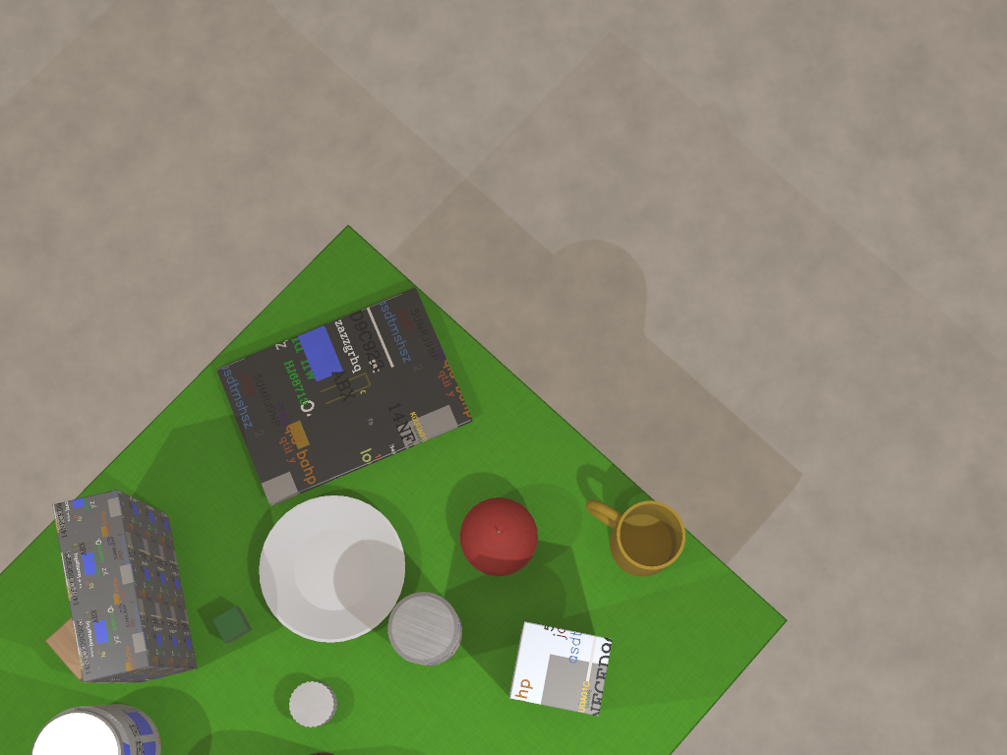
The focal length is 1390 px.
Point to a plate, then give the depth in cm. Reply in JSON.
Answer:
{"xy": [331, 568], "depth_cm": 141.9}

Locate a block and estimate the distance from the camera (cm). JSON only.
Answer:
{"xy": [231, 624], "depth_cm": 138.4}

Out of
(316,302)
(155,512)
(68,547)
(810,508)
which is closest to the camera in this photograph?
(68,547)

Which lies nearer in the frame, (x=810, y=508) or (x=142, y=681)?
(x=142, y=681)

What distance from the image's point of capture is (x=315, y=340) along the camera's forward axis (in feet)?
4.785

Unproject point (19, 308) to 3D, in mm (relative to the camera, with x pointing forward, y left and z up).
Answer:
(2118, 737, 105)

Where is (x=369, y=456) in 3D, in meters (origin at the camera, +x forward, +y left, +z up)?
(1.432, 0.138, -0.081)

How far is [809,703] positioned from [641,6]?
1107 millimetres

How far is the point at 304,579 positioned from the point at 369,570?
0.218ft

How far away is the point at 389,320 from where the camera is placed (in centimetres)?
146.3

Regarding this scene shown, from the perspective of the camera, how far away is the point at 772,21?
222.0 cm

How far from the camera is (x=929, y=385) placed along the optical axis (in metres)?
2.092

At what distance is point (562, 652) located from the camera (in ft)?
4.002

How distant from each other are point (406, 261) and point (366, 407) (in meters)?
0.722

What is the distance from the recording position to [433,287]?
83.66 inches

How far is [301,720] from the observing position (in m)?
1.361

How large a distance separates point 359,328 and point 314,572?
0.843 feet

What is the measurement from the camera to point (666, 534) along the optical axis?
1426 mm

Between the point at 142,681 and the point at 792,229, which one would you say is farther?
the point at 792,229
